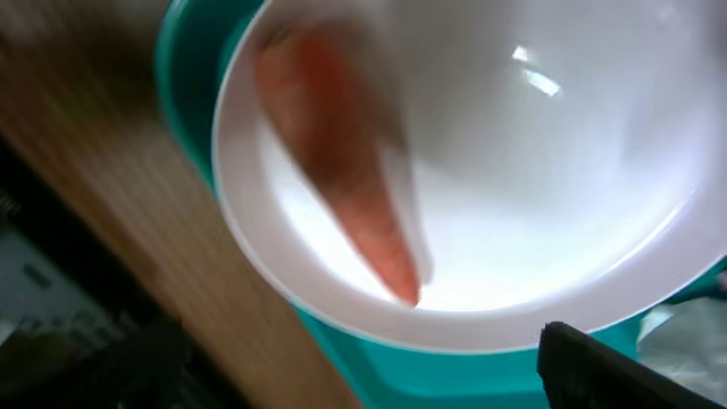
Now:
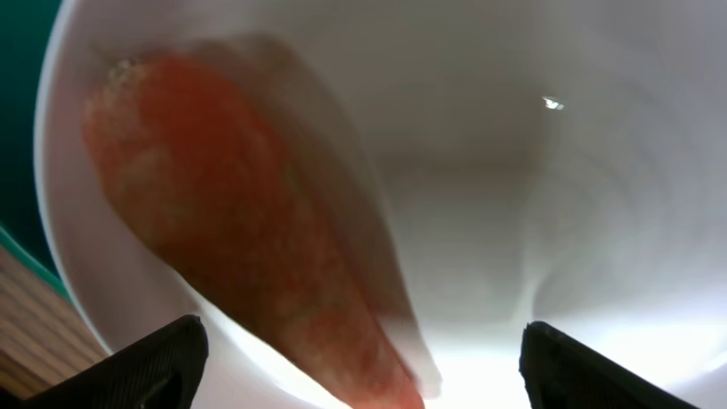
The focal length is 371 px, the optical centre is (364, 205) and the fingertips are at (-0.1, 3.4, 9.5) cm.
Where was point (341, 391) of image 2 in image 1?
[369, 250]
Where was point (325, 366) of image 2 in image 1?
[362, 228]
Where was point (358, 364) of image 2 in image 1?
[382, 231]
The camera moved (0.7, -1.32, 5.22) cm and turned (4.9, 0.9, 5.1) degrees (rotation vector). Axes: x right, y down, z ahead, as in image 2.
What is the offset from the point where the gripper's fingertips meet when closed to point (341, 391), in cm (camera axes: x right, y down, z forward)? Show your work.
Same point in image 1: (369, 250)
Lens distortion: small
Without the rotation = (369, 250) rotated by (-4.9, -0.9, -5.1) degrees = (369, 282)
Disparity in y = 282 - 391 = -109 px
Pixels from centre = 282 - 205 = 77 px
Depth = (focal length · move down - pixels from centre · move ahead) / disparity = (371 · (-1.32) - 77 · 5.22) / (-109) = (-489.72 - 401.94) / (-109) = -891.66 / (-109) = 8.2 cm
Right of the camera = (x - centre x) · depth / focal length = (341 - 364) · 8.2 / 371 = -0.5 cm
Down from the camera = (y - centre y) · depth / focal length = (391 - 205) · 8.2 / 371 = 4.1 cm
Offset = (right, down, depth) - fingertips = (-0.5, 4.1, 8.2) - (-0.1, 3.4, 9.5) = (-0.4, 0.7, -1.3) cm
Between the fingers? yes
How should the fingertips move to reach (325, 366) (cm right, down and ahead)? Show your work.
Same point in image 1: (362, 228)
Lens distortion: small
Without the rotation = (362, 228) rotated by (-4.9, -0.9, -5.1) degrees = (360, 260)
Disparity in y = 260 - 366 = -106 px
Pixels from centre = 260 - 205 = 55 px
Depth = (focal length · move down - pixels from centre · move ahead) / disparity = (371 · (-1.32) - 55 · 5.22) / (-106) = (-489.72 - 287.1) / (-106) = -776.82 / (-106) = 7.3 cm
Right of the camera = (x - centre x) · depth / focal length = (325 - 364) · 7.3 / 371 = -0.8 cm
Down from the camera = (y - centre y) · depth / focal length = (366 - 205) · 7.3 / 371 = 3.2 cm
Offset = (right, down, depth) - fingertips = (-0.8, 3.2, 7.3) - (-0.1, 3.4, 9.5) = (-0.7, -0.2, -2.2) cm
Between the fingers? maybe
